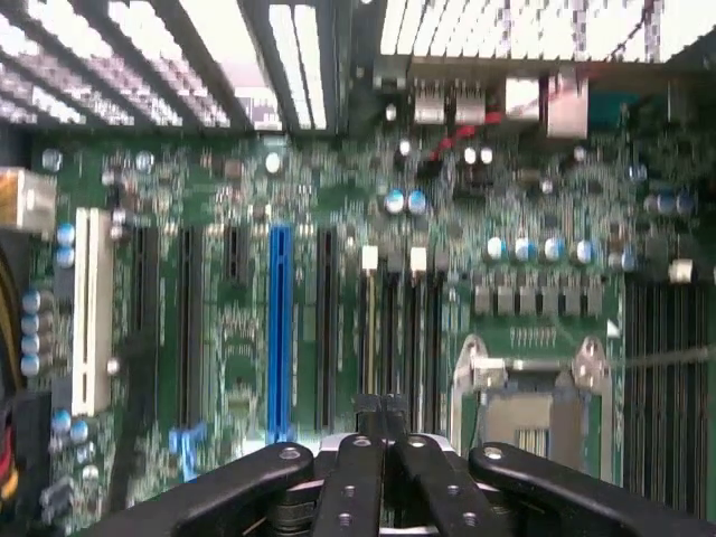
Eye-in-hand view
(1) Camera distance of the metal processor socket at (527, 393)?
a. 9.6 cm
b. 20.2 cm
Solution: b
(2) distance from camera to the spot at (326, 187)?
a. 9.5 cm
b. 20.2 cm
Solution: b
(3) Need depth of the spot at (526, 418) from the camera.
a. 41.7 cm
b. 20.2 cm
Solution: b
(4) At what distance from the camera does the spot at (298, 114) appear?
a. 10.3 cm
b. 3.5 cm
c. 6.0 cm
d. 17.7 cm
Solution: d
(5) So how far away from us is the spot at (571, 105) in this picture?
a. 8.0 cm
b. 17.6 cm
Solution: b
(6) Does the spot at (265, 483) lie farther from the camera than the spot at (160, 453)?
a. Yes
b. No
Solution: b
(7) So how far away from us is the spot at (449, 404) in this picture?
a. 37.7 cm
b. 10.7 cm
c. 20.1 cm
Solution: c
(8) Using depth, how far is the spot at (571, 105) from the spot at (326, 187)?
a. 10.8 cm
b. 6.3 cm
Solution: a
